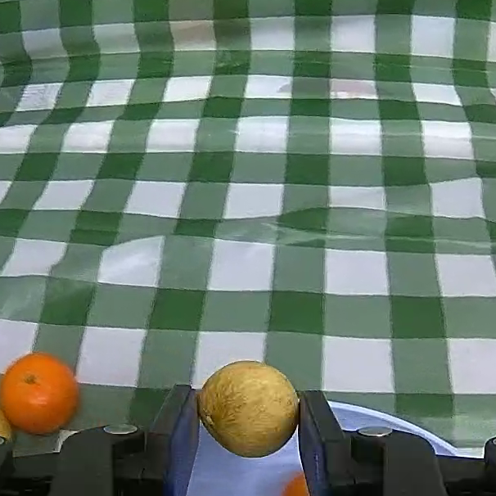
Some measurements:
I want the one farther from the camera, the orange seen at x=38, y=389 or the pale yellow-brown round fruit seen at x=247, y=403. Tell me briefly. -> The orange is further away.
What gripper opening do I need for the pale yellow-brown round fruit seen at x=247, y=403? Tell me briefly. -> My estimate is 0.021 meters.
